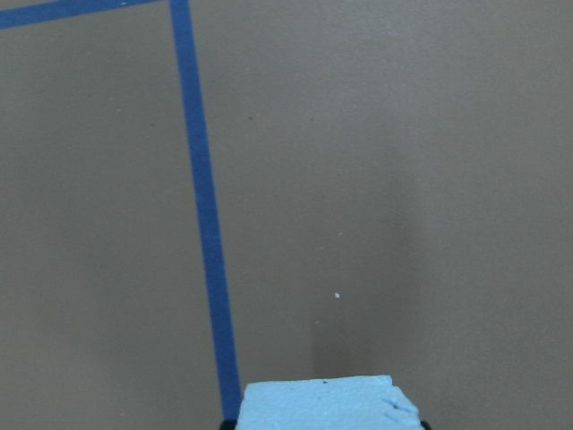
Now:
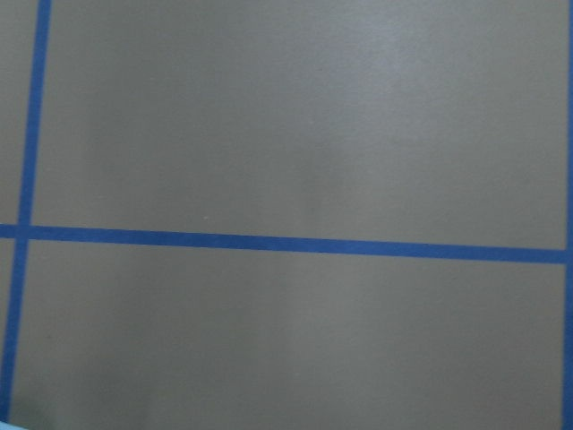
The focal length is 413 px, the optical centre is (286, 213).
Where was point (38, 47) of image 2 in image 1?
out of view
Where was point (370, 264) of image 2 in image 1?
out of view
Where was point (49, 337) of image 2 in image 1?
[246, 122]
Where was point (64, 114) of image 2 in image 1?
out of view
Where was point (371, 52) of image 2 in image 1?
out of view
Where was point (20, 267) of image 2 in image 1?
[184, 38]
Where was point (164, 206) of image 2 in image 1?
out of view
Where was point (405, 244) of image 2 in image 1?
out of view
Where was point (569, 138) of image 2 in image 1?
out of view
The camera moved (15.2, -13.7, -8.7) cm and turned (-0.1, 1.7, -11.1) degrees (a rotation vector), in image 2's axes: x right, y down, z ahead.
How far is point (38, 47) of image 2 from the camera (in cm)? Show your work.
Match in image 1: out of view, so can't triangulate
Depth: about 30.6 cm
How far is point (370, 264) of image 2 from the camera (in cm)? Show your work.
Match in image 1: out of view, so can't triangulate
Depth: about 29.4 cm
